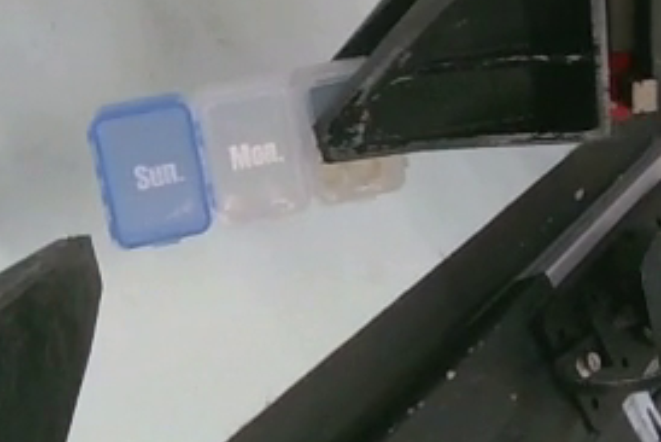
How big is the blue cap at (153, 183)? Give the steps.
Physical span ≈ 3.9 cm
Edges: (136, 103), (166, 242)
Span in the image = √((166 - 136)² + (242 - 103)²) = 142 px
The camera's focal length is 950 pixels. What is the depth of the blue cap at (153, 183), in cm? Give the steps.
Distance from the camera = focal length · physical span / span in the image = 950 · 3.9 / 142 = 26.1 cm
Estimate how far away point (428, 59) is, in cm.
26.2
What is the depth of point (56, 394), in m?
0.132
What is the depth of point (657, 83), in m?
0.260
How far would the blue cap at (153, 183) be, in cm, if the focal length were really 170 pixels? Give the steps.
Distance from the camera = focal length · physical span / span in the image = 170 · 3.9 / 142 = 4.7 cm
